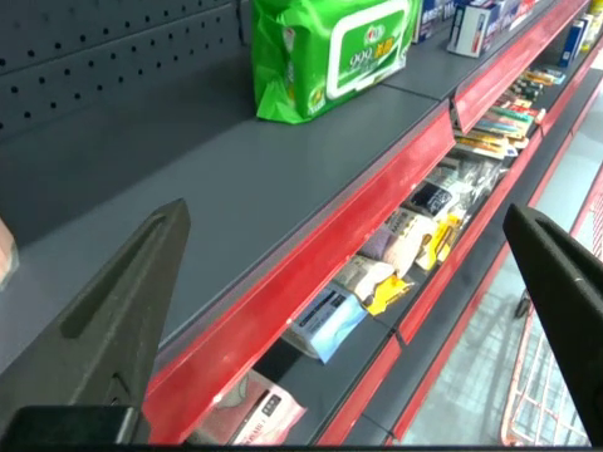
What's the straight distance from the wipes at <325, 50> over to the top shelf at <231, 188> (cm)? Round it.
15cm

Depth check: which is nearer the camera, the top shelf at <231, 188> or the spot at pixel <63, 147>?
the top shelf at <231, 188>

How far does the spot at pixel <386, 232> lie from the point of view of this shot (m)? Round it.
0.79m

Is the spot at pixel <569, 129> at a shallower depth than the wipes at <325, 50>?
no

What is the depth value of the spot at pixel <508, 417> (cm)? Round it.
100cm

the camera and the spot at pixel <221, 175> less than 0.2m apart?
no

